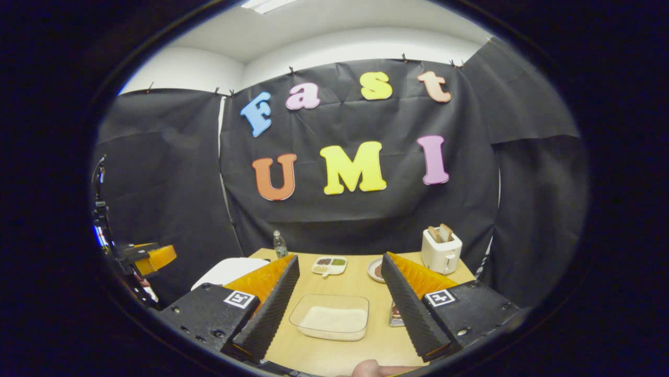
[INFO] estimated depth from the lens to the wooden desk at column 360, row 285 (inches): 21.5
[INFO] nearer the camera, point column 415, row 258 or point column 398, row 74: point column 415, row 258
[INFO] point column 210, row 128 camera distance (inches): 34.9
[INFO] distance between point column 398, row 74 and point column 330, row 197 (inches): 41.6
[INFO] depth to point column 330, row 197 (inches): 37.2
